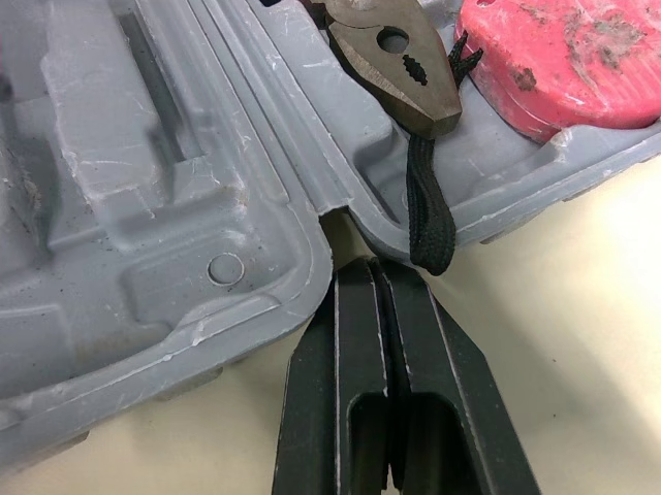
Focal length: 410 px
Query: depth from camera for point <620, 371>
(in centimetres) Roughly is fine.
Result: 9 centimetres
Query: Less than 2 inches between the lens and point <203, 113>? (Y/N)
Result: N
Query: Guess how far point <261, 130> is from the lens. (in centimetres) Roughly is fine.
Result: 9 centimetres
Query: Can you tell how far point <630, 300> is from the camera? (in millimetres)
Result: 102 millimetres
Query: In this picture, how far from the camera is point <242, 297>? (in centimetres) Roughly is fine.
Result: 7 centimetres
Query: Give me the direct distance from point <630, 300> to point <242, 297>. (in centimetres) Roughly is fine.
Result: 10 centimetres
